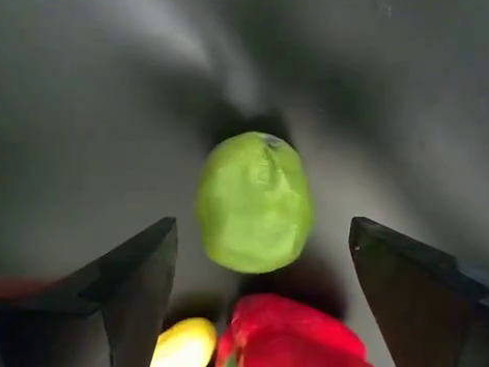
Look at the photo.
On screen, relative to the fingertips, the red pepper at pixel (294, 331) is lower.
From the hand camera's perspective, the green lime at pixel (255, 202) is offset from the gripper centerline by 10 millimetres up.
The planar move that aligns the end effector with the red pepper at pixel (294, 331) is 13 millimetres right and 59 millimetres down.
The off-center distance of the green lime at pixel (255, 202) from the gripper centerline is 6 millimetres left.
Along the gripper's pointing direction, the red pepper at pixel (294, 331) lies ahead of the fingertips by 19 millimetres.
